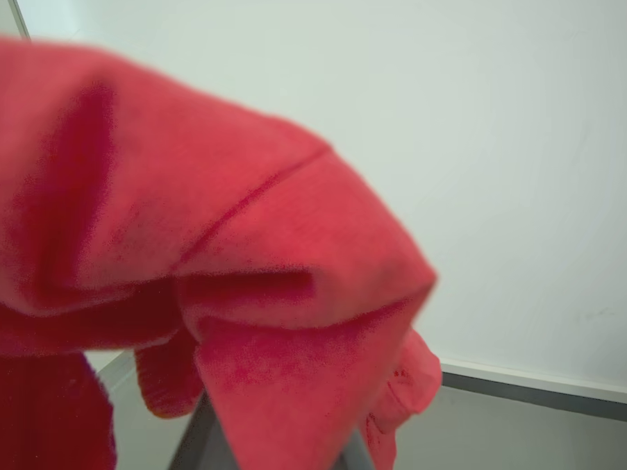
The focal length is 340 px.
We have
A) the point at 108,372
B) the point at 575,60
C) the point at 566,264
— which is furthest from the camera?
the point at 108,372

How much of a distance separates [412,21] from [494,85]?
0.140 m

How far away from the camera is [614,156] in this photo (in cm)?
46.1

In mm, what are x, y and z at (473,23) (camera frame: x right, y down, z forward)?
(203, -270, 466)

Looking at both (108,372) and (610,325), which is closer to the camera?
(610,325)

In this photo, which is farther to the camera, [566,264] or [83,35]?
[83,35]

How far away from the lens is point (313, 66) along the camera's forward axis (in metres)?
0.573

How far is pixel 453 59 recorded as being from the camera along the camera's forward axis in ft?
1.610

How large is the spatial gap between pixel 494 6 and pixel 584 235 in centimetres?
33.2

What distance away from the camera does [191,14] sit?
2.020ft

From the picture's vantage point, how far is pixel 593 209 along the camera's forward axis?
0.493 meters

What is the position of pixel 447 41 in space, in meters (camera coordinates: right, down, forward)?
(0.177, -0.259, 0.486)

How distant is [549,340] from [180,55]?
0.854 meters

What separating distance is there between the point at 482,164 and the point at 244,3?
18.07 inches

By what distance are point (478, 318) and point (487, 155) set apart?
29.3cm

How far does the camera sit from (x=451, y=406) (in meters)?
0.648

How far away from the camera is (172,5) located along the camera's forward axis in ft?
2.044

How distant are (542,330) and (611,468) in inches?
8.61

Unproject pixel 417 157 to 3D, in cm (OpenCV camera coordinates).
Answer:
(16.2, -12.1, 56.3)

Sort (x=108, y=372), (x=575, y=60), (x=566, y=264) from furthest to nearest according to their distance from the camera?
(x=108, y=372) > (x=566, y=264) > (x=575, y=60)

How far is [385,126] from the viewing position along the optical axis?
56.5 centimetres

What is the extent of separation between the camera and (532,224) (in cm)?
53.4

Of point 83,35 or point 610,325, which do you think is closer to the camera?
point 610,325
